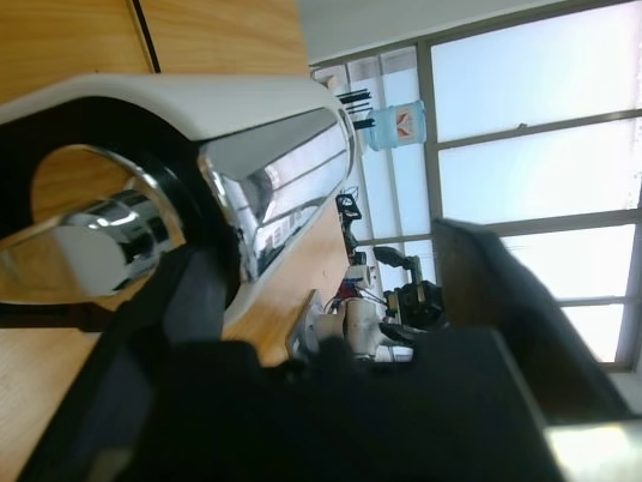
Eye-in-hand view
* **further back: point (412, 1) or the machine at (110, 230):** point (412, 1)
